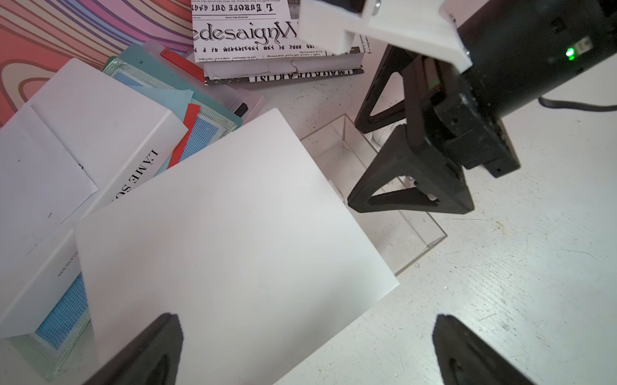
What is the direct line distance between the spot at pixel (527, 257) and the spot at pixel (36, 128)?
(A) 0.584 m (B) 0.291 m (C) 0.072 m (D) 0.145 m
(A) 0.584 m
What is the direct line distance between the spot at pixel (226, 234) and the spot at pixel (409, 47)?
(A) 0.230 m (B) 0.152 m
(B) 0.152 m
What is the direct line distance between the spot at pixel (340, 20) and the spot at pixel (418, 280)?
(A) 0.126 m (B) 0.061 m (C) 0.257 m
(C) 0.257 m
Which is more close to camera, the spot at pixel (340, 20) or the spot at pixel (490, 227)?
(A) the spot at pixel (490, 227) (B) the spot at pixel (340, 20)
(B) the spot at pixel (340, 20)
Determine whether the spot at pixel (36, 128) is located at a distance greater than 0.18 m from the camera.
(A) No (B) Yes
(B) Yes
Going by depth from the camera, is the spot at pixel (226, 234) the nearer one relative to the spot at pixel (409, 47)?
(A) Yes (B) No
(B) No
